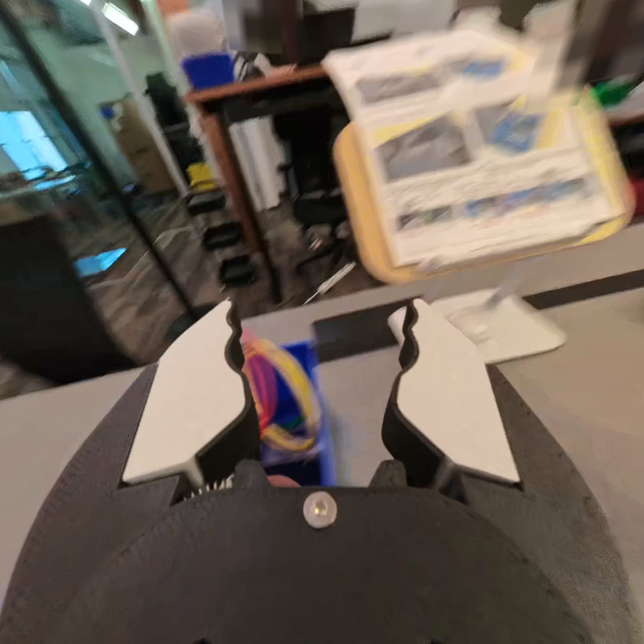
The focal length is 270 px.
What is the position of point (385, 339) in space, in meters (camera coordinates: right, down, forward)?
(0.113, 0.031, 0.484)

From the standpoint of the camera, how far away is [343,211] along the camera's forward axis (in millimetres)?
1642

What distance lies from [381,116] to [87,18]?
5.510 m

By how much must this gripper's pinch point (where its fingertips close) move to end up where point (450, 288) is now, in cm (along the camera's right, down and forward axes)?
(26.8, -6.0, 42.3)

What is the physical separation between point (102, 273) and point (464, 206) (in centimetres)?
376.3

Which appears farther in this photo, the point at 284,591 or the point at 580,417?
the point at 580,417

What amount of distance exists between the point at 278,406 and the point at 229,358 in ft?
1.029

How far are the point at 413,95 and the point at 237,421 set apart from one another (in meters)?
0.478

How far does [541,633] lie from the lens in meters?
0.037

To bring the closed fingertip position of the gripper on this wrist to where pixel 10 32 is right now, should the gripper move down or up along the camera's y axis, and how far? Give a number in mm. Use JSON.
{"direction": "up", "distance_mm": 1017}

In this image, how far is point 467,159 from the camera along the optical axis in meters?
0.353

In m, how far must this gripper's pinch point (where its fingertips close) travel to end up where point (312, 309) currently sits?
0.450

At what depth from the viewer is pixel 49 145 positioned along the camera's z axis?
400.1 cm

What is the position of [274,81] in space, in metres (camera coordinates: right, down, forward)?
(-0.202, -1.019, 1.144)

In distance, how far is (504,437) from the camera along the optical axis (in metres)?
0.065

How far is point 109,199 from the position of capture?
430.6cm

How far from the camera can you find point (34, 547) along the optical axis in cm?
4.8

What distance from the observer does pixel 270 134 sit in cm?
359.3

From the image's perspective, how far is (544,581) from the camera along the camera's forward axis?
0.042 meters

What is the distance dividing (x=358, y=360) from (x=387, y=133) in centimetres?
33.1

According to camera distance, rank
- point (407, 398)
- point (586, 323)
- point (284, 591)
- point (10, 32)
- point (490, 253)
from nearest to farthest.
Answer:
point (284, 591)
point (407, 398)
point (490, 253)
point (586, 323)
point (10, 32)

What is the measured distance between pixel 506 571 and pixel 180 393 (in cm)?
7.9

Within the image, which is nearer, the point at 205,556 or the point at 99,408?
the point at 205,556

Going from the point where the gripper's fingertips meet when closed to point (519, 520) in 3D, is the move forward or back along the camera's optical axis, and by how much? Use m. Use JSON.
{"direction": "back", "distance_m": 0.092}

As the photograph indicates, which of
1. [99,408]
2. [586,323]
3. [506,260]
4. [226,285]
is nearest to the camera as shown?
[506,260]

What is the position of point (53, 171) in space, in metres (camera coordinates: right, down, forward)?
(-3.998, -2.245, 4.023)

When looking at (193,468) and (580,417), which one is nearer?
(193,468)
